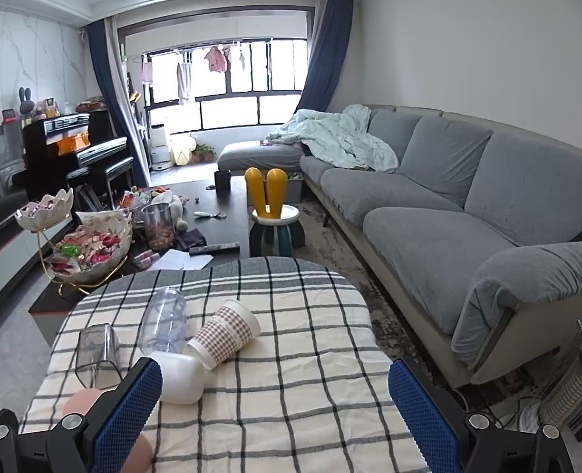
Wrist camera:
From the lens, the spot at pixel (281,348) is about 412mm away.
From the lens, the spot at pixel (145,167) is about 3086mm away.
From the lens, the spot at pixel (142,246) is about 889mm away.
